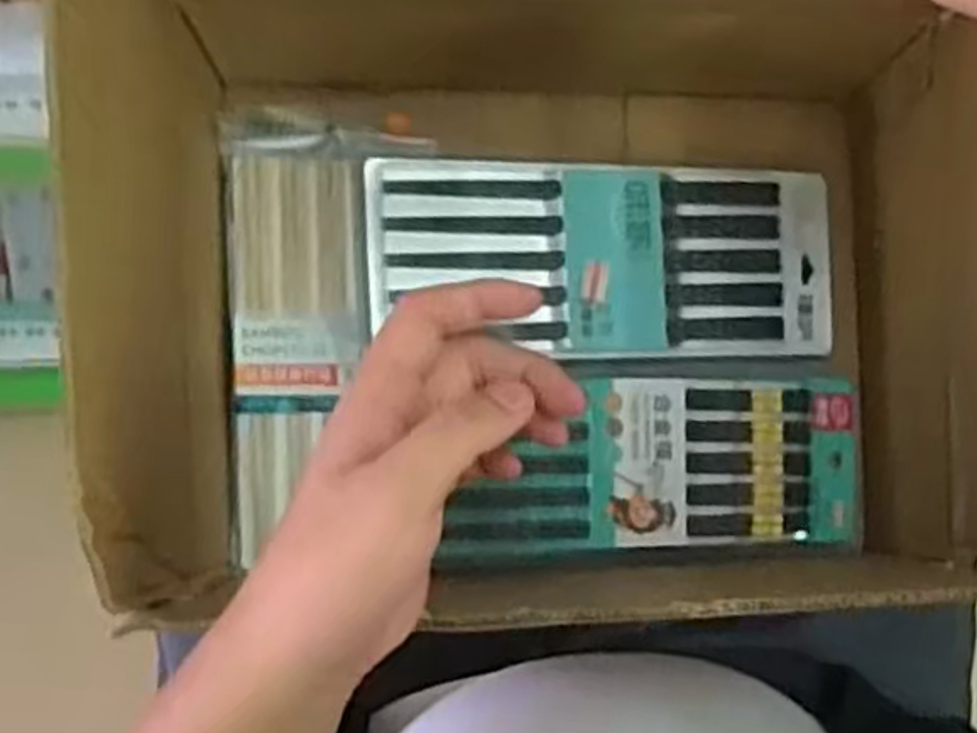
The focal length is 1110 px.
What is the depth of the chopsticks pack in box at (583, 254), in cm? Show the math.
Endpoints: (365, 254), (830, 272)
Actual size ≈ 28.4 cm
Size in pixels = √((830 - 365)² + (272 - 254)²) = 465 px
Depth = focal length · actual size / size in pixels = 1110 · 28.4 / 465 = 67.8 cm
